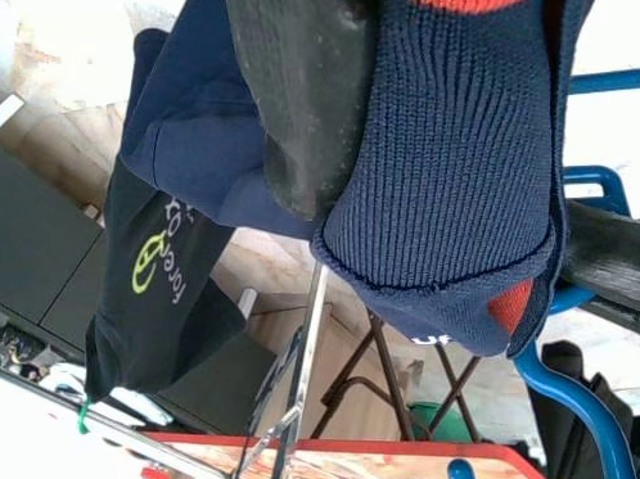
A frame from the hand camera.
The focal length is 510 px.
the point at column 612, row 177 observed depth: 227 mm
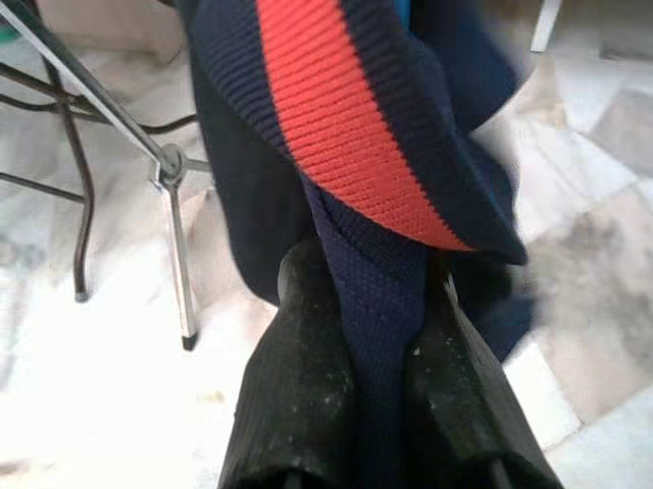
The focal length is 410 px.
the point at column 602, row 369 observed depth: 678 mm
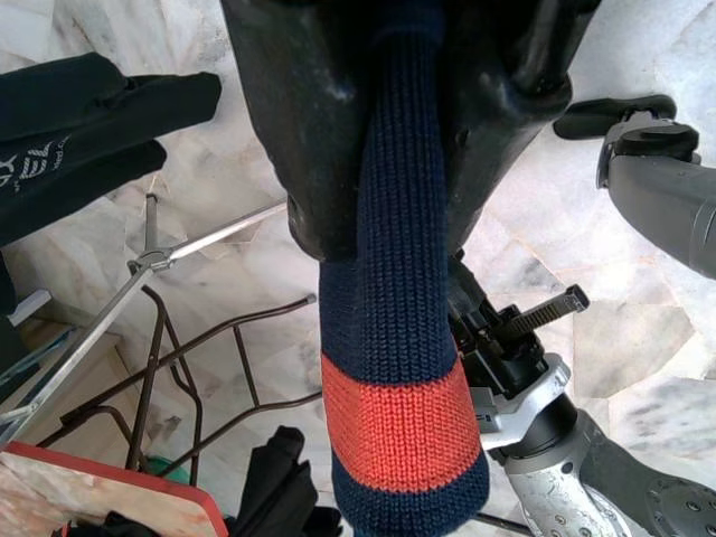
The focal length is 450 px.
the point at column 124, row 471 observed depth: 680 mm
